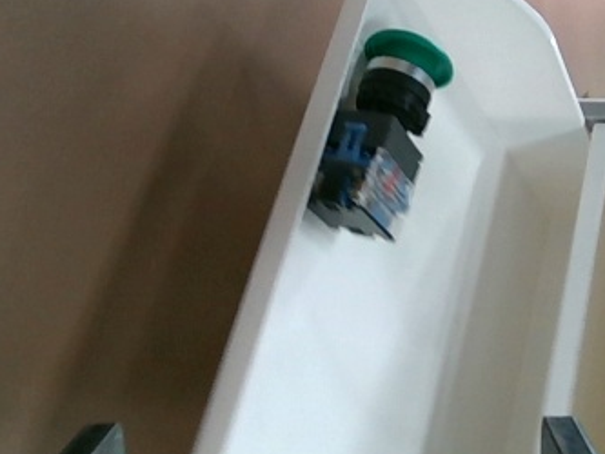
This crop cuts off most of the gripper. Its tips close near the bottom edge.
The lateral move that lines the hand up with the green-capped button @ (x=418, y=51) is 26 mm to the right.
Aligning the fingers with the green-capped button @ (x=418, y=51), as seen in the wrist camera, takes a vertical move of 100 mm up.
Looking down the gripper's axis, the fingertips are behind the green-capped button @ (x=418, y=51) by 139 mm.
